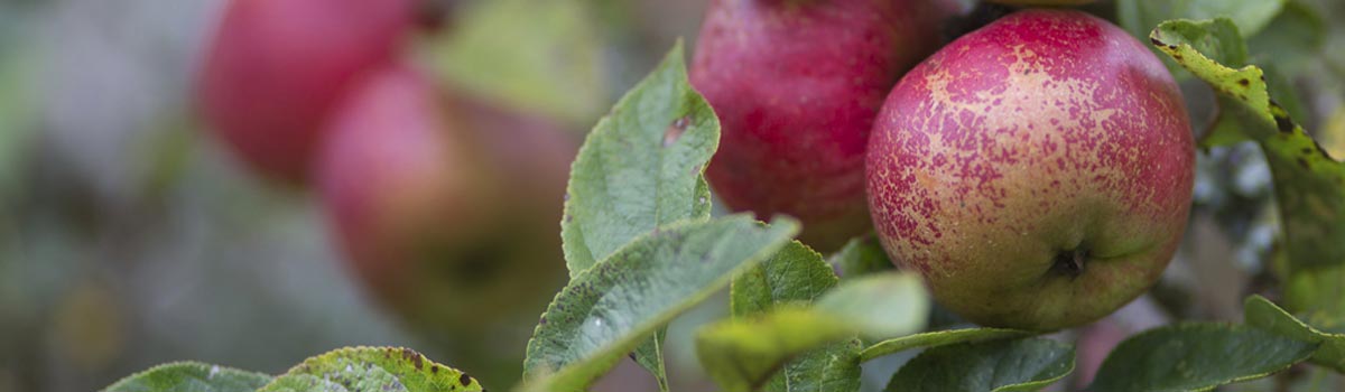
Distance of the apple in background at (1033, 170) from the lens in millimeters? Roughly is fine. 461
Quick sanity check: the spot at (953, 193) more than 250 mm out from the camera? yes
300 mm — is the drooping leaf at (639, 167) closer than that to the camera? no
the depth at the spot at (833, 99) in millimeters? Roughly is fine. 522
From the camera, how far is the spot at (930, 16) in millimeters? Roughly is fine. 535
